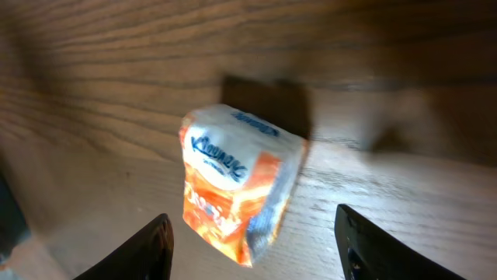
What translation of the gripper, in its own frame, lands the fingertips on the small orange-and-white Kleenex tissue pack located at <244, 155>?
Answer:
left: 0.1 centimeters, up: 2.3 centimeters and forward: 1.7 centimeters
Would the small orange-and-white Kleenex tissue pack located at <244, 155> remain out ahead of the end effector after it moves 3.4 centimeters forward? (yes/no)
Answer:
no
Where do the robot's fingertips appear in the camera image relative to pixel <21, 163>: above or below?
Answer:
below
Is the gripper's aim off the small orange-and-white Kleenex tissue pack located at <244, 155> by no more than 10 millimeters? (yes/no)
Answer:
no
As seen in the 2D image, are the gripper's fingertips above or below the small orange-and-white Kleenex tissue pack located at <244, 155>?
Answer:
below
